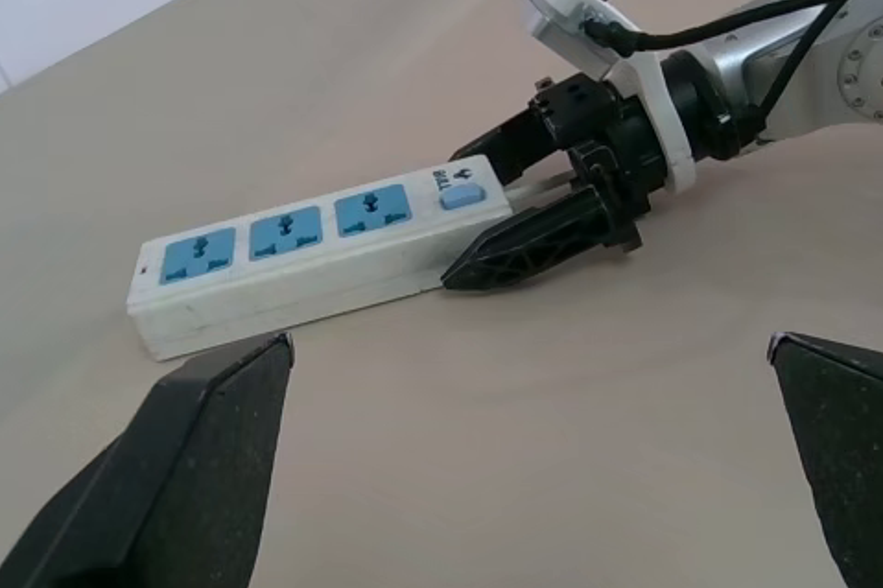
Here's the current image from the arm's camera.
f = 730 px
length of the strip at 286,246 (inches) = 7.0
